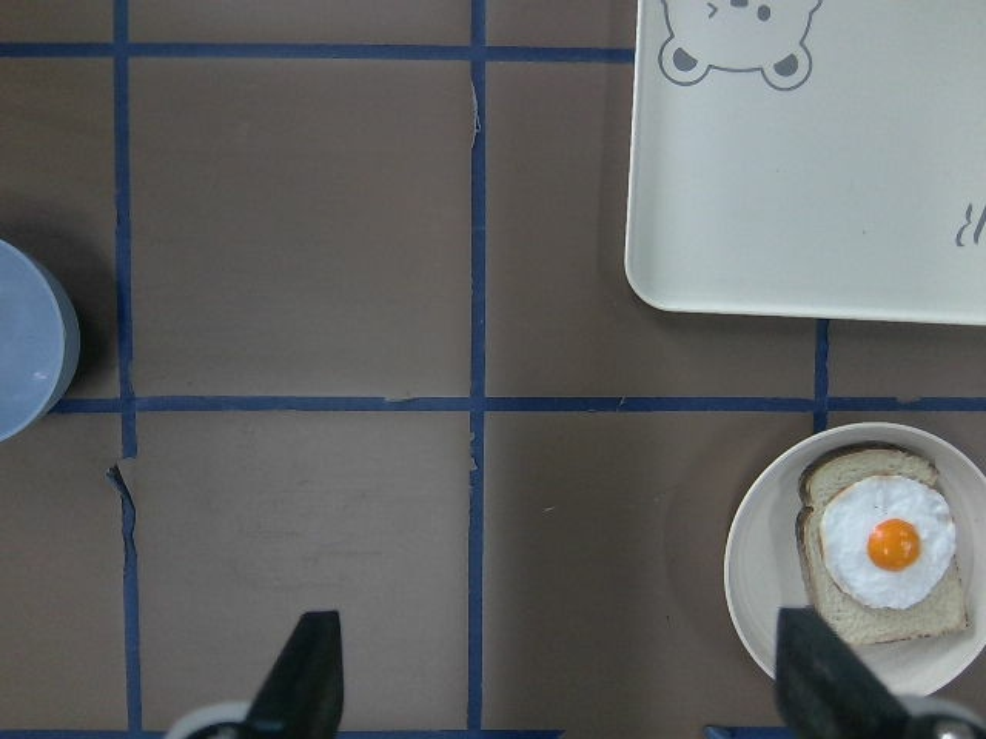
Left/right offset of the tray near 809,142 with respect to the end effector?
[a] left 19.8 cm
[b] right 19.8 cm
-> [b] right 19.8 cm
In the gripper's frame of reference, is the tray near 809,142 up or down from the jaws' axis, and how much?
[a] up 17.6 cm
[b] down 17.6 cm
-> [a] up 17.6 cm
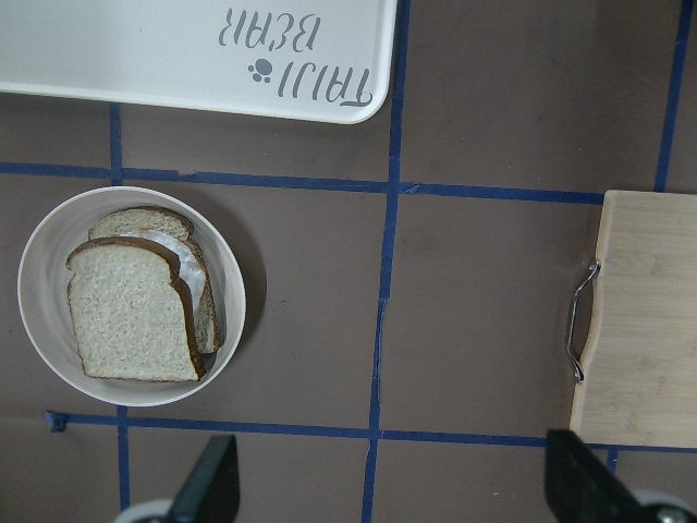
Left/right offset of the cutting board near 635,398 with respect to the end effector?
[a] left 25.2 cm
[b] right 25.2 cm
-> [b] right 25.2 cm
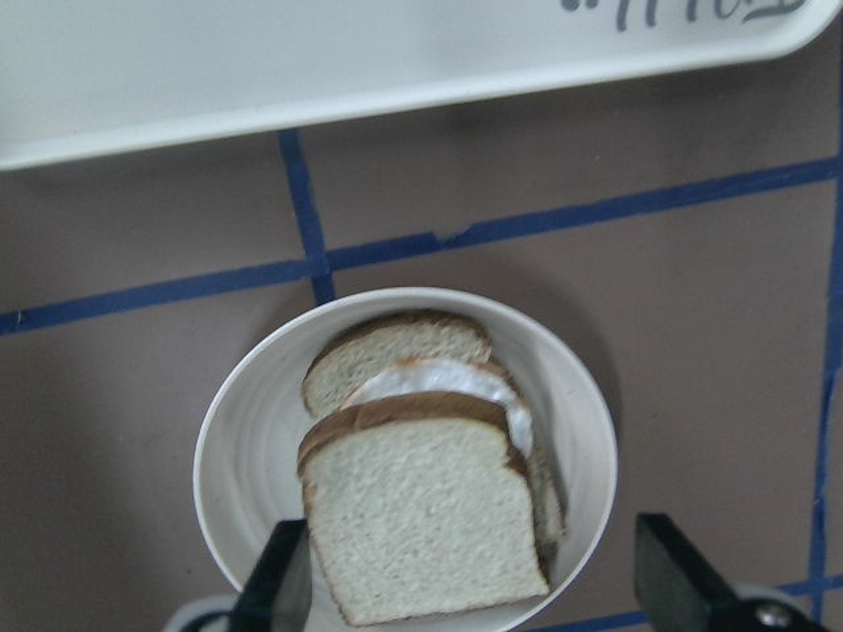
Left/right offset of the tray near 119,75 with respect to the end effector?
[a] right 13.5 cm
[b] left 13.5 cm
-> [b] left 13.5 cm
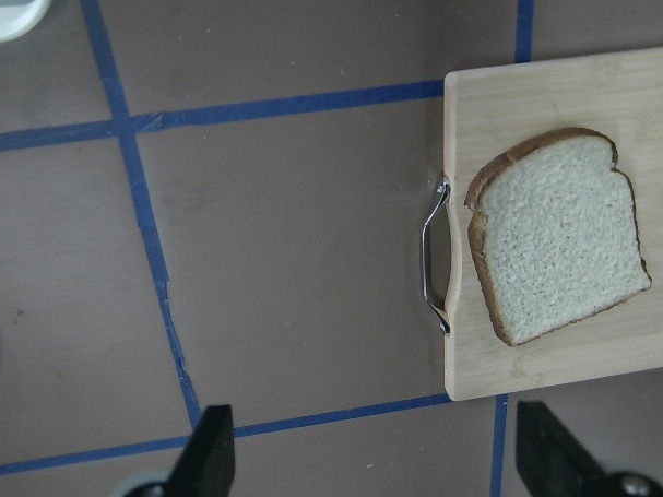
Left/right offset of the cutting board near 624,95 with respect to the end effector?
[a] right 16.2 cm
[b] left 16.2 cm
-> [a] right 16.2 cm
